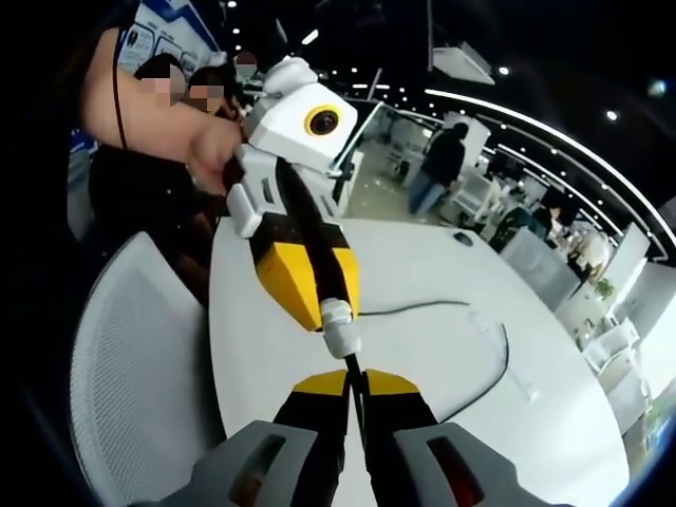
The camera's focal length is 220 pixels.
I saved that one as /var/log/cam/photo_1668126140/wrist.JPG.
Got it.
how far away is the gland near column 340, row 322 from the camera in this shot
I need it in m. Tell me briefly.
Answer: Estimated at 0.12 meters.
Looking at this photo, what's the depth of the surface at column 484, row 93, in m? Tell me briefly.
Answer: Approximately 2.77 meters.
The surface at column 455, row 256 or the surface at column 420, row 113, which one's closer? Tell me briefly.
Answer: The surface at column 455, row 256 is nearer the lens.
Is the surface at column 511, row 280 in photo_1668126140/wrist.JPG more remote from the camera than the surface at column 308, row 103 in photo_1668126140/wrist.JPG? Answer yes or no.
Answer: Yes.
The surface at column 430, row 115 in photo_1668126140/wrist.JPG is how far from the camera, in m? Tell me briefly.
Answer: Its depth is about 4.26 meters.
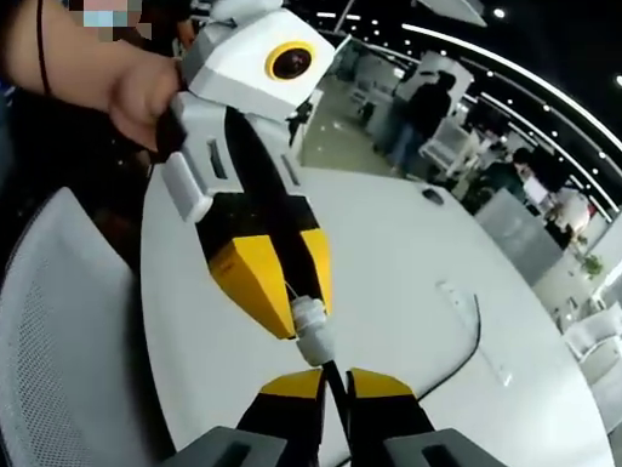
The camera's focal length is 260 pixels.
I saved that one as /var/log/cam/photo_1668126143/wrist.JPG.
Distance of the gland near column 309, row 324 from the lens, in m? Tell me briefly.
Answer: It's roughly 0.11 meters from the lens.
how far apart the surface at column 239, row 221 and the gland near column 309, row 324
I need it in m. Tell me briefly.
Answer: Best guess: 0.06 meters.
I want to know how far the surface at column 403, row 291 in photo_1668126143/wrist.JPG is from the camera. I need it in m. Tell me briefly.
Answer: Somewhere near 0.48 meters.
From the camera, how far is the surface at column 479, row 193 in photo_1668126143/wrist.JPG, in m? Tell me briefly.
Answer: 2.04 meters from the camera.
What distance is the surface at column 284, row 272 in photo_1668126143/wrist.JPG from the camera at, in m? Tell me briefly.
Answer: That's 0.13 meters.
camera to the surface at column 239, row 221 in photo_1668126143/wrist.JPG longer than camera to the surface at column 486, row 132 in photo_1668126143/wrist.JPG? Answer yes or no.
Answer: No.
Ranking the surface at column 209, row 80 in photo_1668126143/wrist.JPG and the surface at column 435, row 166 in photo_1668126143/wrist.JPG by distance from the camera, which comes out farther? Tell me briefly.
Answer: The surface at column 435, row 166 in photo_1668126143/wrist.JPG is further away.
